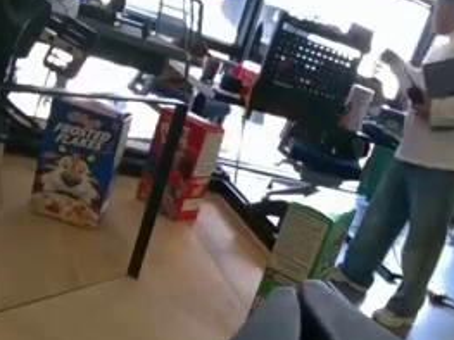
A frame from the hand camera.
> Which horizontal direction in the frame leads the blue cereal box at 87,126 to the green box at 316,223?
right
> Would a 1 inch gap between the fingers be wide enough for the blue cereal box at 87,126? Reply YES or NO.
NO
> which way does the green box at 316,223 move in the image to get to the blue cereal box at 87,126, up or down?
up
